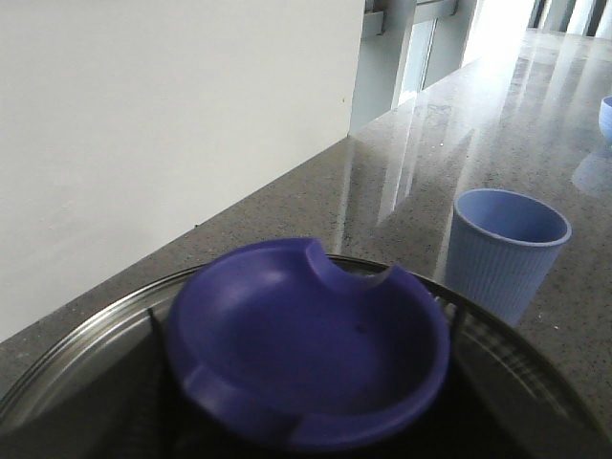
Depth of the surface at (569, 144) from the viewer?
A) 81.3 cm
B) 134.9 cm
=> A)
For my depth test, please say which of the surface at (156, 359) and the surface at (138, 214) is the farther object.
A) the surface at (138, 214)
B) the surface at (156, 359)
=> A)
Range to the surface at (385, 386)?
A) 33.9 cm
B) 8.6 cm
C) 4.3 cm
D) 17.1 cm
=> B)
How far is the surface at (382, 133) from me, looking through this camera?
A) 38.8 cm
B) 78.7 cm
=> B)
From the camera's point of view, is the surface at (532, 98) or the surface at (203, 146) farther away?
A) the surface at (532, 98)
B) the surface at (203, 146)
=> A)
